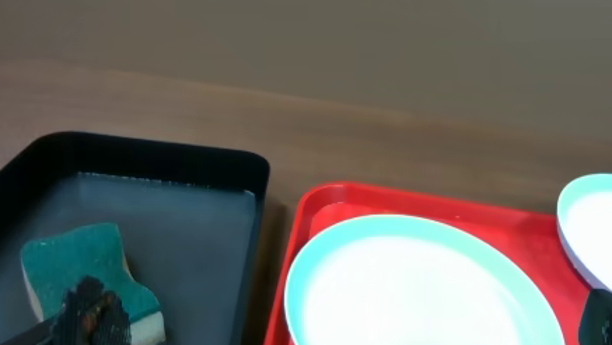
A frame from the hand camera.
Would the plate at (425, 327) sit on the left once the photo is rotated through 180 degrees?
Yes.

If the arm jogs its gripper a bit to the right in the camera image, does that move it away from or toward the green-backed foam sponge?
Away from.

